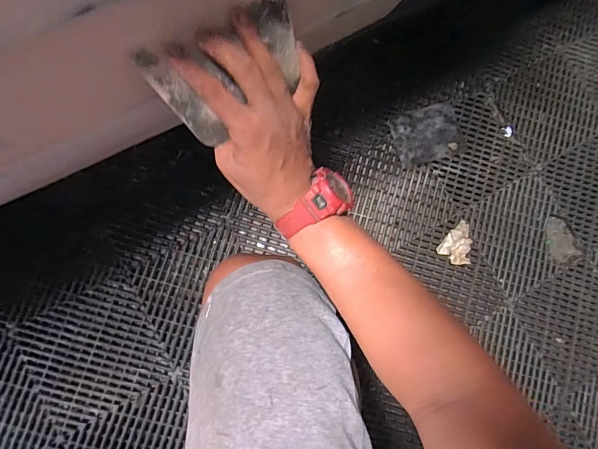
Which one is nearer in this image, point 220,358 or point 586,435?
point 220,358

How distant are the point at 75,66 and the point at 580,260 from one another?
89.0 centimetres

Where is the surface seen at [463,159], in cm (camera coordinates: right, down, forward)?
(33.7, -13.1, 75.9)

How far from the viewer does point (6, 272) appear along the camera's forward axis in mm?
731

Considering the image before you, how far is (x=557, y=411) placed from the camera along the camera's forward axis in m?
0.70

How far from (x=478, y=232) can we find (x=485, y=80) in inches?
12.88

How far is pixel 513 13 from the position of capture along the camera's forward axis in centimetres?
78.6

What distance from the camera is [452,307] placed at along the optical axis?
727 millimetres

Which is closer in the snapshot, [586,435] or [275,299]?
[275,299]

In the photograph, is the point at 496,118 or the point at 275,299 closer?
the point at 275,299

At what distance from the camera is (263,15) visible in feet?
1.15

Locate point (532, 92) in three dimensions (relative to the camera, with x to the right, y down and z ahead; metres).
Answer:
(0.504, -0.284, 0.792)

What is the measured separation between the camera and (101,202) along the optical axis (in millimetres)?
747

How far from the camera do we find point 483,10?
76.7 cm

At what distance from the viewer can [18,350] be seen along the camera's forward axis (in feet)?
2.31

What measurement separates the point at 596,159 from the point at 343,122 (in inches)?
21.35

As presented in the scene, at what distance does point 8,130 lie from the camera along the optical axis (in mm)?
337

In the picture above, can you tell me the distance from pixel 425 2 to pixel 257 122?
60.4 cm

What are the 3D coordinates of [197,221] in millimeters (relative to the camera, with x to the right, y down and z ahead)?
(-188, -5, 746)

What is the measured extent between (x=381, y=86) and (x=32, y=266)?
73.4cm

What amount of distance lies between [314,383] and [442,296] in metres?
0.43
